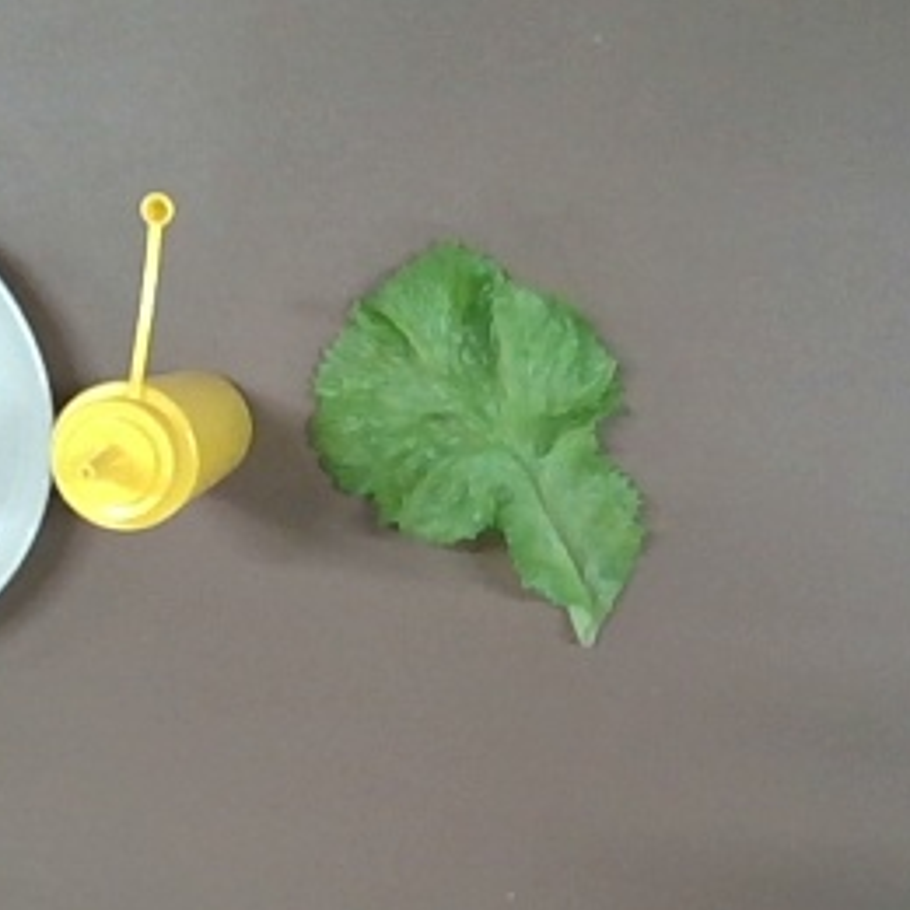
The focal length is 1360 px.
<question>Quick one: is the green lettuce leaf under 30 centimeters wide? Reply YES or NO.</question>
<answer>YES</answer>
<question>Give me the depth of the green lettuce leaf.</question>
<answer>54.8 centimeters</answer>
